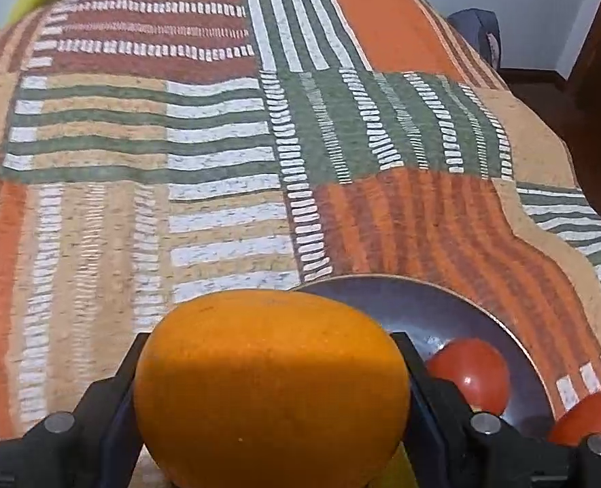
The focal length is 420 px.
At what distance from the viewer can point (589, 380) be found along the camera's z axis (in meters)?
0.209

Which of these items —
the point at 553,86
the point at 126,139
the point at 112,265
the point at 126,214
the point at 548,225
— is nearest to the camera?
the point at 112,265

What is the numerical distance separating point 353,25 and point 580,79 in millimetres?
1894

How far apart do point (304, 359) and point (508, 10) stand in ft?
5.924

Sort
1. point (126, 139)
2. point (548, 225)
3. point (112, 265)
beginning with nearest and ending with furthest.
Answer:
point (112, 265), point (126, 139), point (548, 225)

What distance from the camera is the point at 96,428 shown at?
0.071 meters

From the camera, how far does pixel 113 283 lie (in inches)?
8.56

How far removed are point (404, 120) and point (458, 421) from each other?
0.277 metres

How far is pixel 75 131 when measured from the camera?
25.2cm

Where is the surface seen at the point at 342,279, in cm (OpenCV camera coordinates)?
(2.2, 1.9, 22.2)

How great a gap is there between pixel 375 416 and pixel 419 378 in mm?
18

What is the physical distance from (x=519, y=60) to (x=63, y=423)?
6.777ft

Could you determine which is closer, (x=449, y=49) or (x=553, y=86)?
(x=449, y=49)

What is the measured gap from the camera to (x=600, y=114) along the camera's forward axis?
1.555 meters

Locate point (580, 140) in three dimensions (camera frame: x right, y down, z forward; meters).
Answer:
(1.289, -0.459, 1.554)

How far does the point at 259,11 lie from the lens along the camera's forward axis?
37.5cm

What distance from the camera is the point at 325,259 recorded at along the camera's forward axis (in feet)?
0.835

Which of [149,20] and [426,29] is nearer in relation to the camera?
[149,20]

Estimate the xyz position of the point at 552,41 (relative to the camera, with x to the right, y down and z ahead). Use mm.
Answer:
(1229, -954, 1571)

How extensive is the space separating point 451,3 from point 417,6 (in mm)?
1067

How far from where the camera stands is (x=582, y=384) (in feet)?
0.680

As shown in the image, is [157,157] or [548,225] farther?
[548,225]

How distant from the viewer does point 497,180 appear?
335 millimetres
